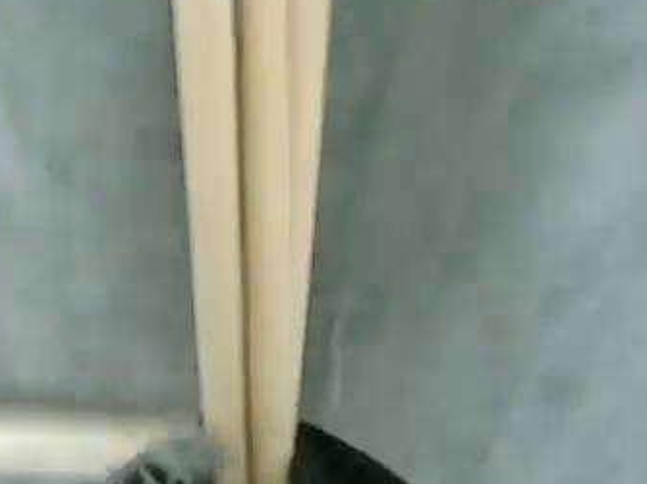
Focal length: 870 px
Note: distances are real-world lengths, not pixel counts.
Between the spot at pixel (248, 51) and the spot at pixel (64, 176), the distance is 43 millimeters.
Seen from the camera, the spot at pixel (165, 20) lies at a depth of 127 millimeters.
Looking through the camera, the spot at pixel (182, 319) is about 140 millimeters away.
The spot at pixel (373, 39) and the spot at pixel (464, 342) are 51 millimeters apart.
